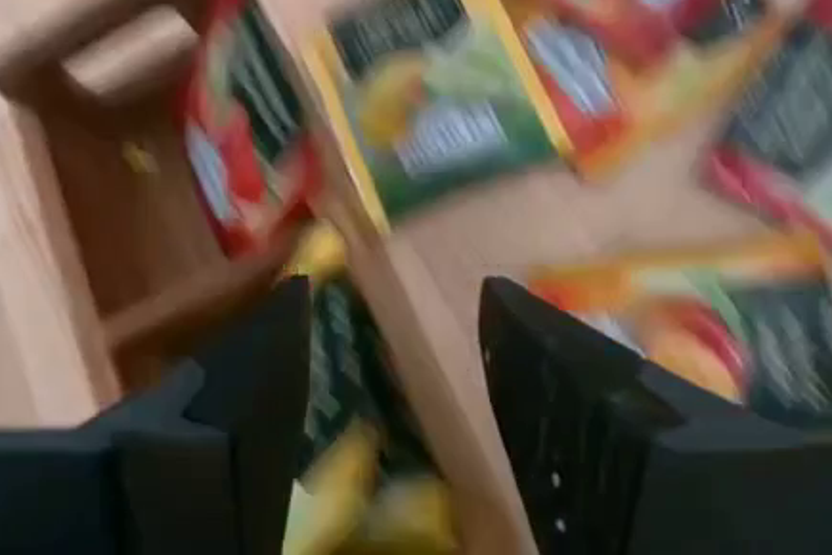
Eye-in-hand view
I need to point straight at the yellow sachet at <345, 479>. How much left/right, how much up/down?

0.010 m left, 0.049 m down

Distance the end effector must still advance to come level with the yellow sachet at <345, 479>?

roughly 0.012 m

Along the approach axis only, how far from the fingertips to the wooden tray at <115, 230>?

roughly 0.080 m

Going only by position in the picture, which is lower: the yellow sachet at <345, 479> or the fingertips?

the yellow sachet at <345, 479>

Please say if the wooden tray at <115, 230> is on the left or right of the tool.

left

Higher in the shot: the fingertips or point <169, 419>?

the fingertips

